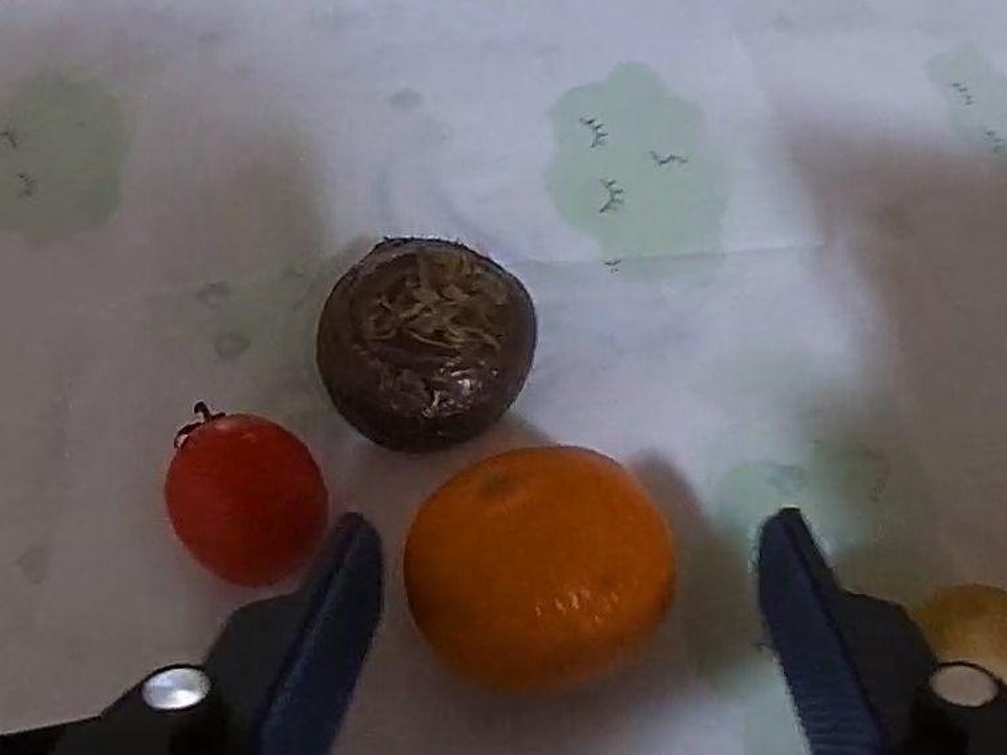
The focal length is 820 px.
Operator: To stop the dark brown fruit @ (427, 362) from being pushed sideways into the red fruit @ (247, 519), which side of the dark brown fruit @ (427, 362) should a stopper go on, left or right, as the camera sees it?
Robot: left
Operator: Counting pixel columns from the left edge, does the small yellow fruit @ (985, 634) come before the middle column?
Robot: no
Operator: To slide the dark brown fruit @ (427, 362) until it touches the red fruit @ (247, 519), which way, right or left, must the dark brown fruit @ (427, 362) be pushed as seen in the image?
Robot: left
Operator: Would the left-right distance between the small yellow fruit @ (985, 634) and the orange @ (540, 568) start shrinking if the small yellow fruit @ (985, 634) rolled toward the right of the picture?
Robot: no
